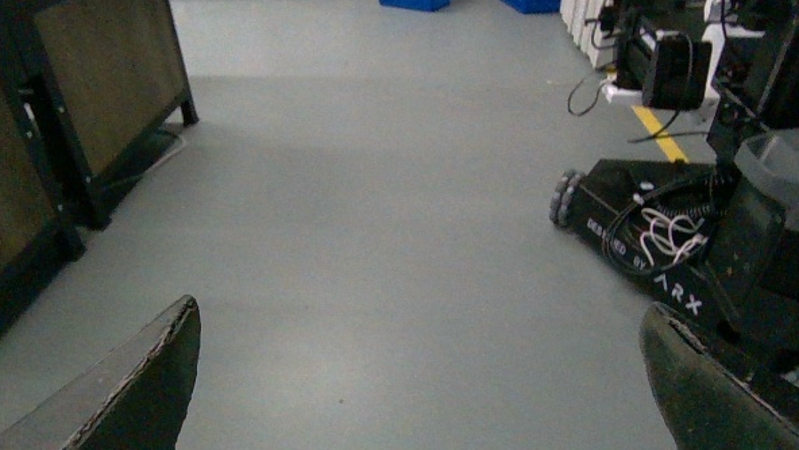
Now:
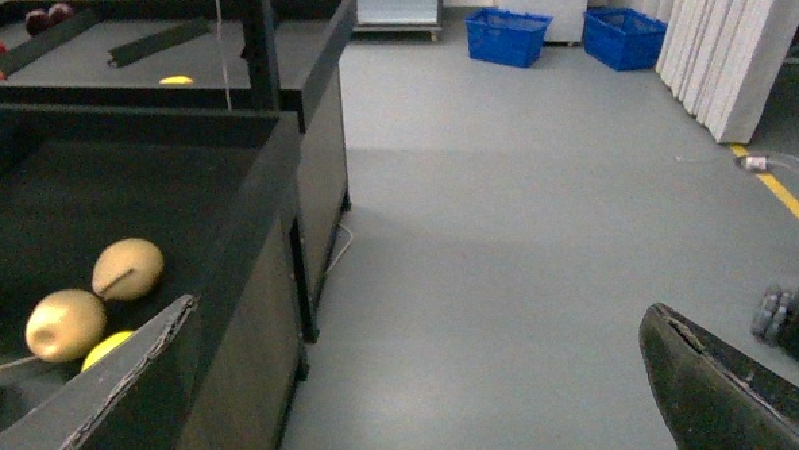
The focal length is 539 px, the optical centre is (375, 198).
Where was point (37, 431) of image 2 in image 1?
on the gripper
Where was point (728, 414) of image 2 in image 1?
on the gripper
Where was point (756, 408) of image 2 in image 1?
on the gripper
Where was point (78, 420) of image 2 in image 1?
on the gripper
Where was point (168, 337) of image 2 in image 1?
on the gripper
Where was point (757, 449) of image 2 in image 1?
on the gripper
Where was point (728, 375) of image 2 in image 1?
on the gripper
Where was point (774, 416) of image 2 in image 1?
on the gripper
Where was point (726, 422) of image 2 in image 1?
on the gripper
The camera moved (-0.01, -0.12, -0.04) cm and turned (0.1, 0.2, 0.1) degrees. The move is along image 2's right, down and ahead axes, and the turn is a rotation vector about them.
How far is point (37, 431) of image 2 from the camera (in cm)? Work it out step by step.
Same point in image 1: it moves with the camera, so can't triangulate
Depth ≈ 6.6 cm
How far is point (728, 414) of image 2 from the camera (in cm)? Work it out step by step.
Same point in image 1: it moves with the camera, so can't triangulate
Depth ≈ 7.8 cm
